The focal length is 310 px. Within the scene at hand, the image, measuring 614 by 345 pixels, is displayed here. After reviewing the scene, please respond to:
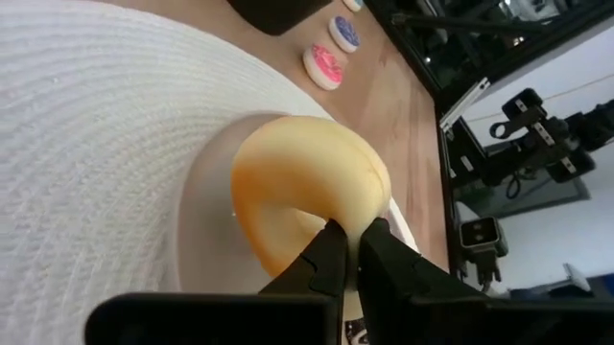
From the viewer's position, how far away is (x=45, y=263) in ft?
0.331

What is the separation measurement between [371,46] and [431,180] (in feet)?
0.834

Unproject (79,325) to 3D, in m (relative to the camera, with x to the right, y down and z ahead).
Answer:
(-0.075, 0.049, 0.100)

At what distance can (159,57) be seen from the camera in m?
0.177

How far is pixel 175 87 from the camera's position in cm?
17.6

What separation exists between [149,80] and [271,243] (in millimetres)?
113

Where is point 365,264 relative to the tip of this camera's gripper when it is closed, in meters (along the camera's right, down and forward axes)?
(0.003, 0.001, -0.038)

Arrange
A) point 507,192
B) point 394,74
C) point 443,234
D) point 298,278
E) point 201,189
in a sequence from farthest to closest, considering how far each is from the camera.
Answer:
point 507,192 > point 394,74 > point 443,234 > point 201,189 > point 298,278

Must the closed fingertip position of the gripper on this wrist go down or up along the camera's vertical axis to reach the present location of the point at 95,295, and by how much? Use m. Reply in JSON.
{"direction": "down", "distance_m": 0.023}

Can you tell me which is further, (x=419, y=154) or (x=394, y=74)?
(x=394, y=74)

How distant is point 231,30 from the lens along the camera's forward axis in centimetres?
24.7

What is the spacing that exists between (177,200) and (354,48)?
0.351 meters

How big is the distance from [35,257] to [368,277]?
107 millimetres

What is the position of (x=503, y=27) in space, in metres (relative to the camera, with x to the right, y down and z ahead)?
(0.389, -0.299, 0.617)

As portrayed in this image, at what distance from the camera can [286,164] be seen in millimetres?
107

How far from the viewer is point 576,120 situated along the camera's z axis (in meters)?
0.617

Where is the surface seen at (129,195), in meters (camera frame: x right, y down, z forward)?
(-0.076, 0.008, 0.131)

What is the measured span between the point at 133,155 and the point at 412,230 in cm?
28.1

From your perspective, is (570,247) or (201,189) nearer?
(201,189)

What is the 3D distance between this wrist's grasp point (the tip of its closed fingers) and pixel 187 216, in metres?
0.078

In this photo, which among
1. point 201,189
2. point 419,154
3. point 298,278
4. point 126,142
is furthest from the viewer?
point 419,154

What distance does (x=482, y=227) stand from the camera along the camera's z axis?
396 mm

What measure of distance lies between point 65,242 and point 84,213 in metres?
0.013

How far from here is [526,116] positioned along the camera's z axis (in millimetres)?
625

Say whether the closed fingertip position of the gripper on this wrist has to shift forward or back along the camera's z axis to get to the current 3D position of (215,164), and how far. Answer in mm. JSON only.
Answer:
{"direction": "forward", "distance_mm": 64}

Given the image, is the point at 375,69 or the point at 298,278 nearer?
the point at 298,278

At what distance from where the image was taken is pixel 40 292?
0.318 feet
